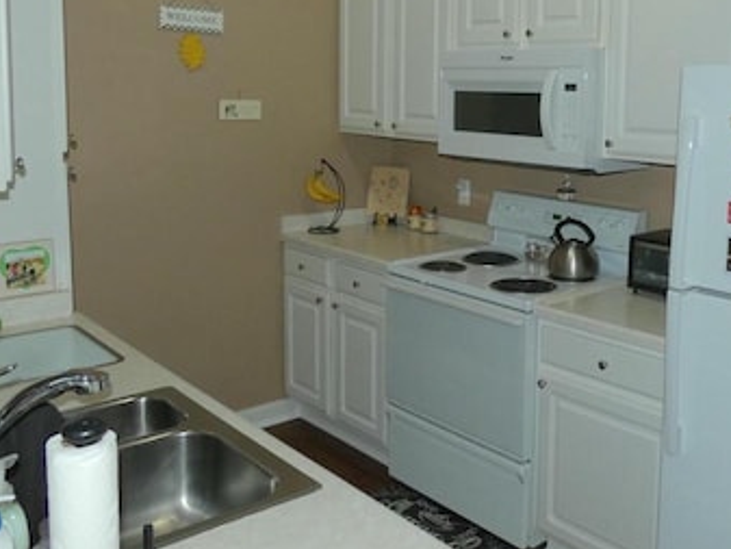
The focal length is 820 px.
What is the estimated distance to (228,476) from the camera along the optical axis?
1.68m

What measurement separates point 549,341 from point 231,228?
66.7 inches

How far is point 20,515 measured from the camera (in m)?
1.18

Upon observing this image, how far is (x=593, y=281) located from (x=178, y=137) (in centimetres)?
181

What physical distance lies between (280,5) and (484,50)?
1.12 m

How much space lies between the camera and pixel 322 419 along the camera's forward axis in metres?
3.98

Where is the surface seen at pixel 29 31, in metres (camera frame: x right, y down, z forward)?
(-0.87, -0.64, 2.24)

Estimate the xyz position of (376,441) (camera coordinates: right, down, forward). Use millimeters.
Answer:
(59, 696, 3590)

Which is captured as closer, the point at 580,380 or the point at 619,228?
the point at 580,380

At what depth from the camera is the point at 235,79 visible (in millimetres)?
3637

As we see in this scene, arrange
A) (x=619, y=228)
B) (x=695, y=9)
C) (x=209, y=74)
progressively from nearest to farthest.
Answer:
(x=695, y=9), (x=619, y=228), (x=209, y=74)

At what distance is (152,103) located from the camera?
3454mm

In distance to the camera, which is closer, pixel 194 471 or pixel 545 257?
pixel 194 471

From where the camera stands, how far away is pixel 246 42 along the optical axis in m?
3.63

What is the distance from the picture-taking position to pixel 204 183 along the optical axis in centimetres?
365

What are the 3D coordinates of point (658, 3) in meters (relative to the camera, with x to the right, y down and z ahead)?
(0.93, -0.86, 2.45)

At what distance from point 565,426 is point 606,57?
1.23 meters

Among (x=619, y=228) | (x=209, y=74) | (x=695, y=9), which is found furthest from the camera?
(x=209, y=74)

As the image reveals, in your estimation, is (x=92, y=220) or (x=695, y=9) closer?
(x=695, y=9)

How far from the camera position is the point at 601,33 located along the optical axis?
104 inches

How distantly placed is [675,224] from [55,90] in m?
1.69

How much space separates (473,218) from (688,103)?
185cm

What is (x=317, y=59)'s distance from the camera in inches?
151
